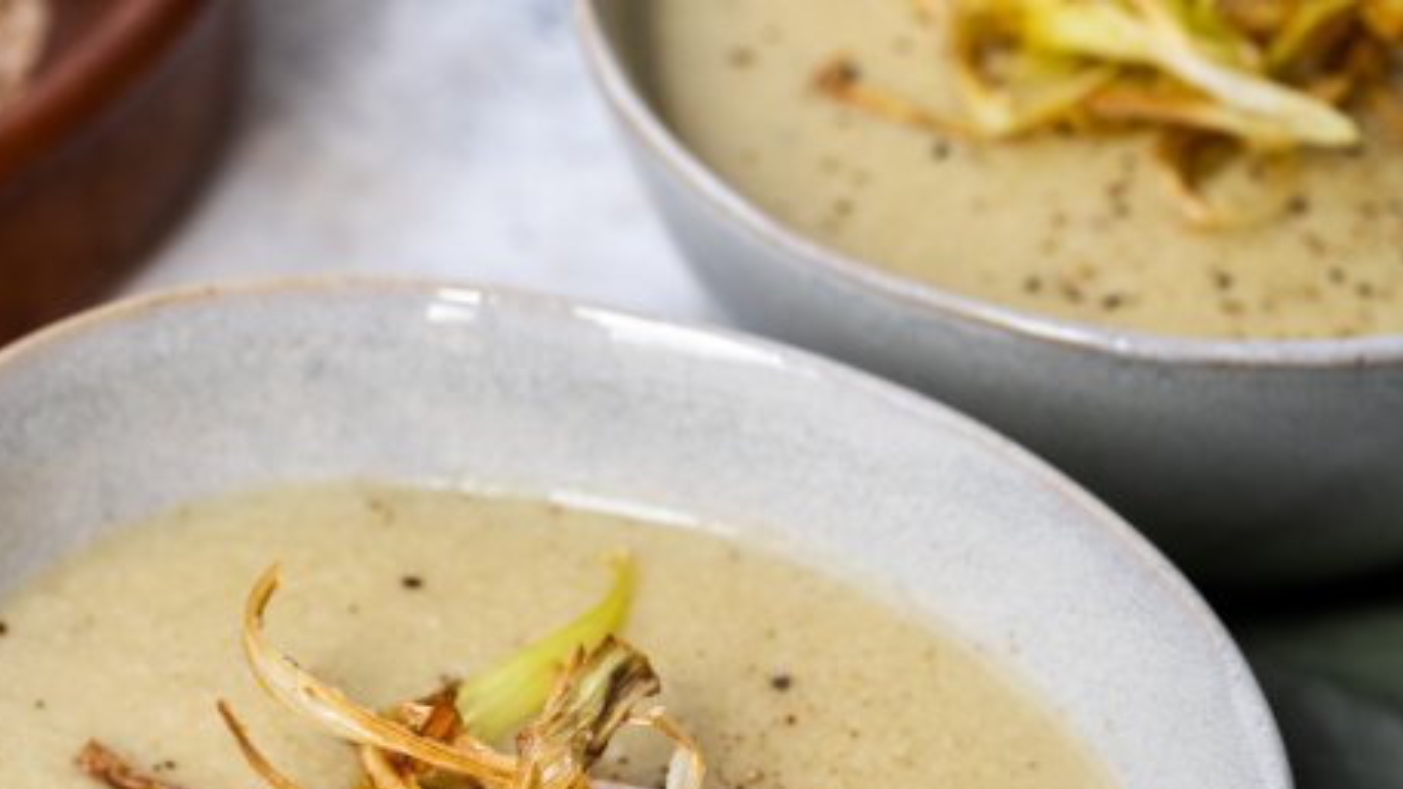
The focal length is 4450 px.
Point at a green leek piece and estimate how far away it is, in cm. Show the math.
Position in the image: (541, 661)
Endpoints: (468, 729), (633, 578)
Apparent size = sqrt((633 - 468)^2 + (729 - 578)^2) = 224 px
Real size ≈ 2.3 cm
Depth = focal length * real size / apparent size = 4450 * 2.3 / 224 = 45.7 cm
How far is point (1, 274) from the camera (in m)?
0.564
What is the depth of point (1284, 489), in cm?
51.2
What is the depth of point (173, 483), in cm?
49.9
